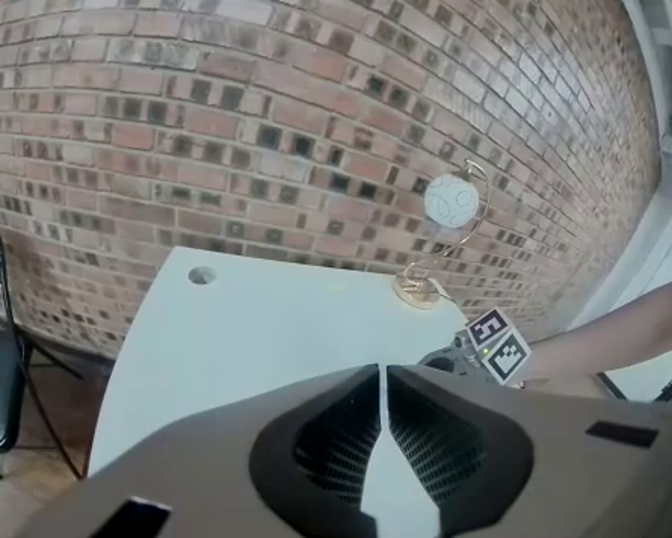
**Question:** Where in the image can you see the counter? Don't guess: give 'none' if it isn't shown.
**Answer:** x=237, y=336

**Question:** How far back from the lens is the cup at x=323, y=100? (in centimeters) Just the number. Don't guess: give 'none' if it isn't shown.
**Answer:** none

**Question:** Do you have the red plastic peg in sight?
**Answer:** no

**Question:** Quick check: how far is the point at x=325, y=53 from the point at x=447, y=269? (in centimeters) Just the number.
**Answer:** 78.7

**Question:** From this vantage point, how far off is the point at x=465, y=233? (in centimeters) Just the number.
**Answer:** 71.4

